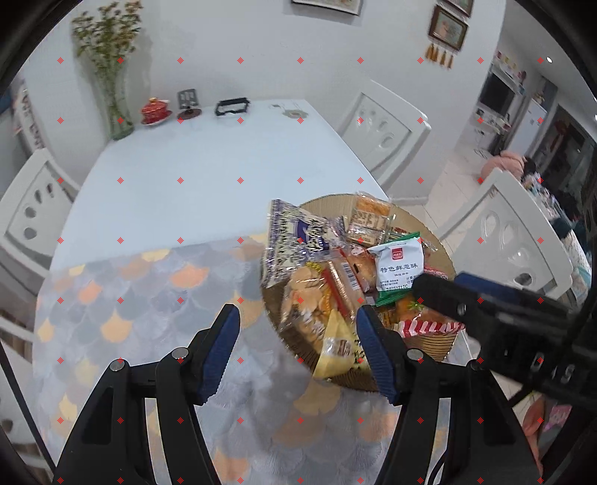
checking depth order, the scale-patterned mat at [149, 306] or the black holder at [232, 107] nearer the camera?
The scale-patterned mat
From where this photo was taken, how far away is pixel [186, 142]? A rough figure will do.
~51 cm
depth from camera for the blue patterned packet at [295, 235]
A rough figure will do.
~25 cm
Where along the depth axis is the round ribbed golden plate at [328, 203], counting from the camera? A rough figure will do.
~30 cm
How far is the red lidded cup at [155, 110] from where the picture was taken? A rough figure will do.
~53 cm
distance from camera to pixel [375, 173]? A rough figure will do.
~58 cm
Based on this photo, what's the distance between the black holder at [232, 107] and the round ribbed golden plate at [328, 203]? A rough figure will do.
~58 cm
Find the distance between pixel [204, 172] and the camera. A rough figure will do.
~44 cm
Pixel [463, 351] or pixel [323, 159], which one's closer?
Pixel [463, 351]
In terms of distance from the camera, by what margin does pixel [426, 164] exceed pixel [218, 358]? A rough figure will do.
~103 cm
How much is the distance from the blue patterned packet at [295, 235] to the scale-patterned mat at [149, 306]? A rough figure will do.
~22 cm
